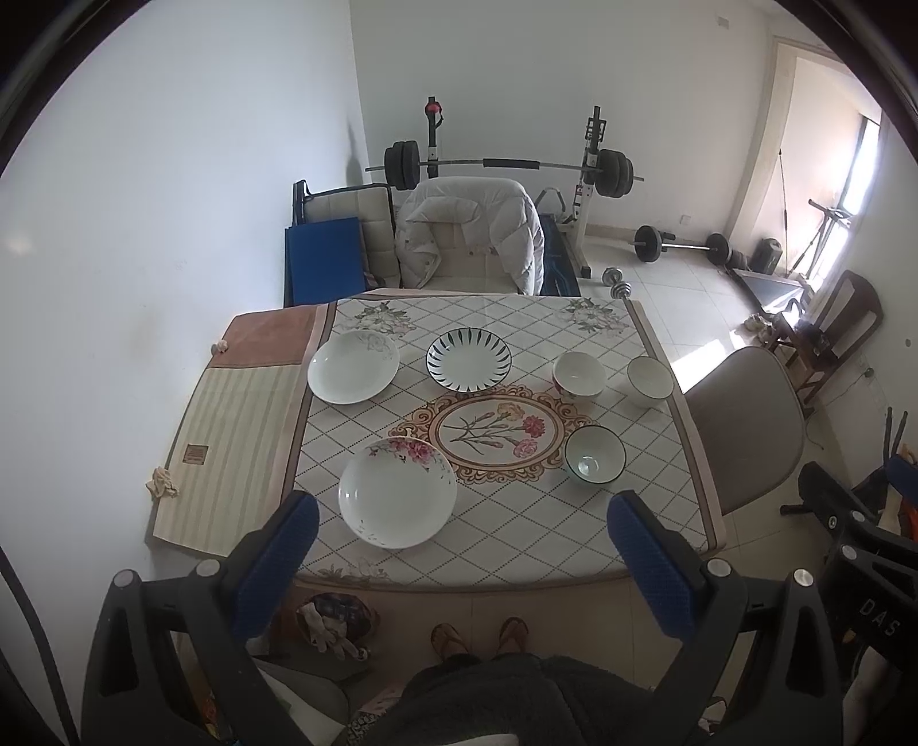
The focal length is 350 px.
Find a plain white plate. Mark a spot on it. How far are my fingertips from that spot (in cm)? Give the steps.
Where the fingertips would meet: at (461, 481), depth: about 13.1 cm
Plain white plate: at (355, 364), depth: about 78.8 cm
Forward = object depth - fingertip depth = 78.8 - 13.1 = 65.7 cm
Right of the fingertips: about -24.7 cm
Down from the fingertips: about -9.6 cm
Straight-line distance = sqrt(forward^2 + right^2 + down^2) = sqrt(65.7^2 + (-24.7)^2 + (-9.6)^2) = 70.8 cm
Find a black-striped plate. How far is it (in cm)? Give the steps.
Position in the image: (466, 361)
Edges: (426, 360), (511, 360)
Apparent size = 511 - 426 = 85 px
Actual size: about 18.8 cm
Distance = focal length * actual size / apparent size = 350 * 18.8 / 85 = 77.4 cm
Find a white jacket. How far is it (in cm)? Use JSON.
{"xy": [495, 213], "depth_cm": 122.4}
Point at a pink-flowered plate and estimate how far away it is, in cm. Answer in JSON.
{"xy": [396, 490], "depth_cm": 60.8}
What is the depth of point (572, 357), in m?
0.745
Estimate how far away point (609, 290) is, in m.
2.066
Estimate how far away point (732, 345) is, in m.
1.806
